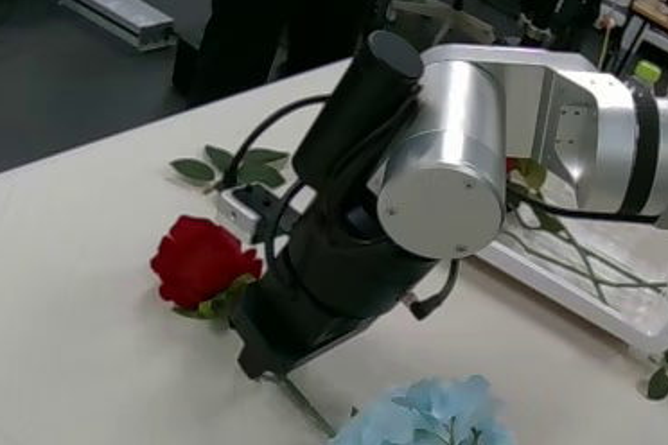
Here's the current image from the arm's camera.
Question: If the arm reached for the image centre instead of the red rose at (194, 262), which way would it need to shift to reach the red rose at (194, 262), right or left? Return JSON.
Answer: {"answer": "left"}

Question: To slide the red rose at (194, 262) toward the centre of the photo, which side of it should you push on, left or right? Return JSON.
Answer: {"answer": "left"}

